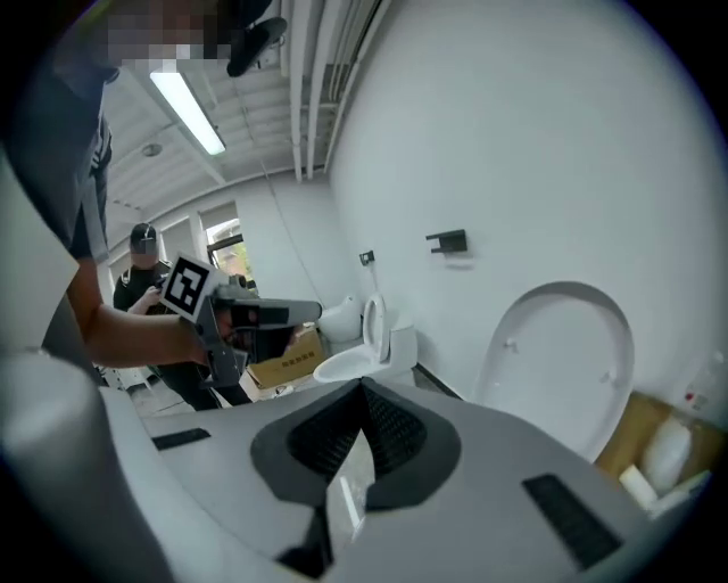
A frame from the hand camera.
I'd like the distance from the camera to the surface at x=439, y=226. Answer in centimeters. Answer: 78.5 cm.
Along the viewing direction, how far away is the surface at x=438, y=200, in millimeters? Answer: 733 mm.
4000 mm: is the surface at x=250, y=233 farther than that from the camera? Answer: No.
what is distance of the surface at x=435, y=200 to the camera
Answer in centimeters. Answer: 75.0 cm.
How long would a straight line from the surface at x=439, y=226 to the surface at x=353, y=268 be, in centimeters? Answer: 179.5 cm.
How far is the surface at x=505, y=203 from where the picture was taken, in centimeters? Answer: 45.0 cm.
